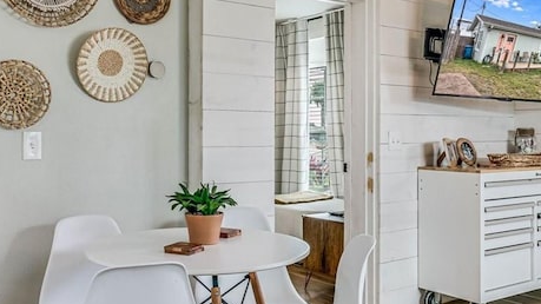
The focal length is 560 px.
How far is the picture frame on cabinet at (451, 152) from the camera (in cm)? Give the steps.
Edges: (450, 138), (449, 167)
Real span: about 19.2 cm
Span in the image = sqrt((450 - 449)^2 + (167 - 138)^2) = 29 px
Depth = focal length * real span / span in the image = 560 * 19.2 / 29 = 370.8 cm
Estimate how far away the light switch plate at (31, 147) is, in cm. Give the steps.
Edges: (32, 131), (32, 160)
Real span: about 12.9 cm
Span in the image = 160 - 131 = 29 px
Depth = focal length * real span / span in the image = 560 * 12.9 / 29 = 249.1 cm
